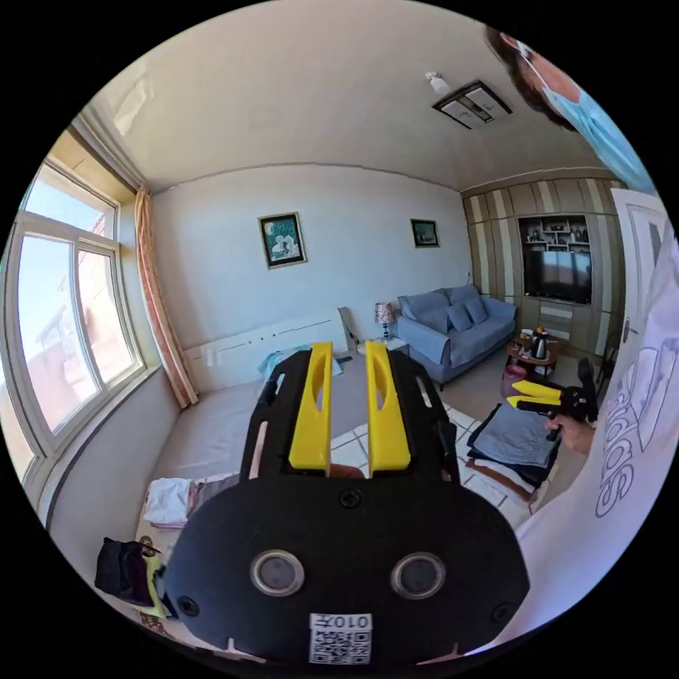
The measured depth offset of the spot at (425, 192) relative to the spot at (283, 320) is 0.42 m.
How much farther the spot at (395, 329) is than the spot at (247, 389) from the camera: 0.89 m.
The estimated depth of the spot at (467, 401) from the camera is 2.04 m.
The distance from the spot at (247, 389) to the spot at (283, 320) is 0.94 m.
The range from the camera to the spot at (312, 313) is 2.53 m.
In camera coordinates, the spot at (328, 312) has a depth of 2.58 m.
